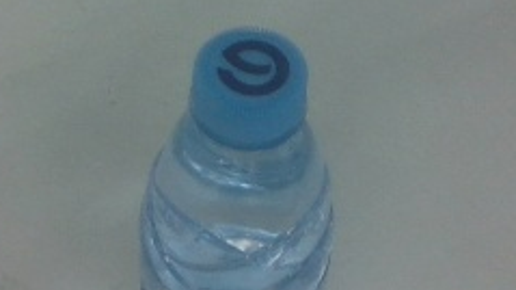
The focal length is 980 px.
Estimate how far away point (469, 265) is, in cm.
40.5
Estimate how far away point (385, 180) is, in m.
0.433
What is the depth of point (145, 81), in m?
0.474
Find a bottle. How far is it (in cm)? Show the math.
Location: (242, 232)
Edge pixels: (141, 216), (333, 216)
Apparent size = 333 - 141 = 192 px
Physical size ≈ 6.4 cm
Distance = focal length * physical size / apparent size = 980 * 6.4 / 192 = 32.7 cm
